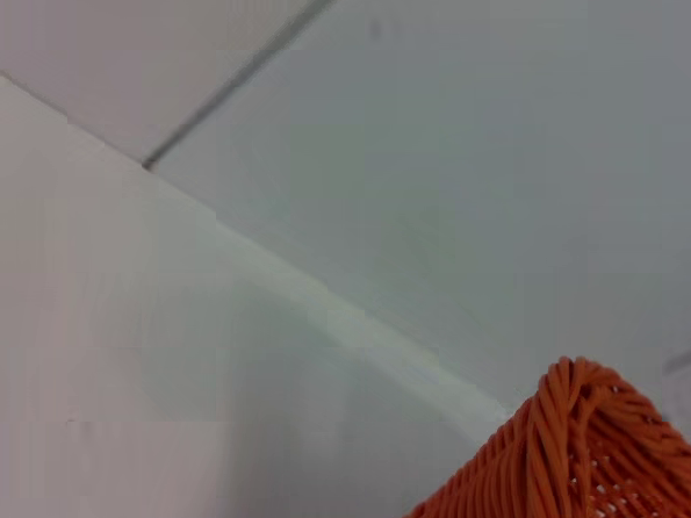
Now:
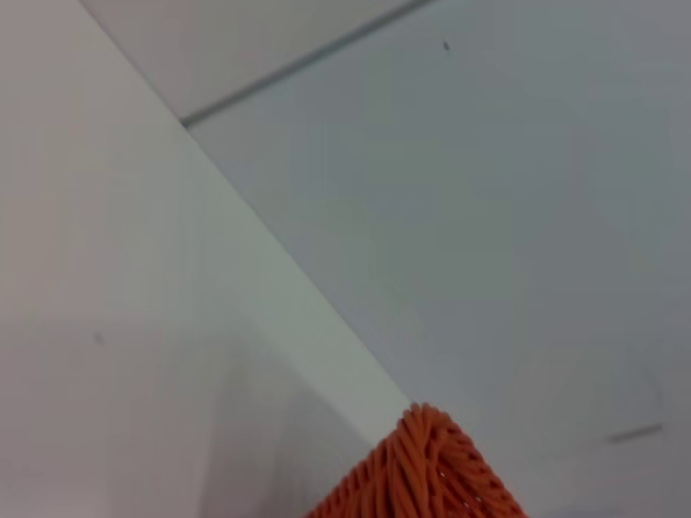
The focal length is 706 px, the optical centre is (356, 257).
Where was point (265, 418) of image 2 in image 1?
[275, 443]
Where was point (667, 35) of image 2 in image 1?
out of view
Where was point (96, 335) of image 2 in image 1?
[76, 423]
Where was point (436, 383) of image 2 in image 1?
[464, 347]
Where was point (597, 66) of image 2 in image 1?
[543, 18]
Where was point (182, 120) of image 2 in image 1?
[144, 162]
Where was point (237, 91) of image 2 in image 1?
[185, 126]
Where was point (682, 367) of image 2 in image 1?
out of view
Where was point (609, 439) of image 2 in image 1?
[655, 364]
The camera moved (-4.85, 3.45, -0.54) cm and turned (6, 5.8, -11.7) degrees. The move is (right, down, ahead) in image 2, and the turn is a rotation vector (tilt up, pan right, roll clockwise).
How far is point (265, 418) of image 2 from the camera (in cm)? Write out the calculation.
Same point in image 1: (275, 443)
Lens distortion: small
With the camera's turn undone = (275, 443) rotated by (-6, -5.8, 11.7) degrees = (152, 500)
Shift in x = 152 - 265 = -113 px
Pixels from centre = 152 - 356 = -204 px
Depth = (focal length × move right - pixels from centre × move ahead) / shift = (706 × (-4.85) - (-204) × (-0.54)) / (-113) = (-3424.1 - 110.16) / (-113) = -3534.26 / (-113) = 31.3 cm
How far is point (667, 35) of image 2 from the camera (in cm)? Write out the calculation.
Same point in image 1: out of view, so can't triangulate
Depth ≈ 33.6 cm
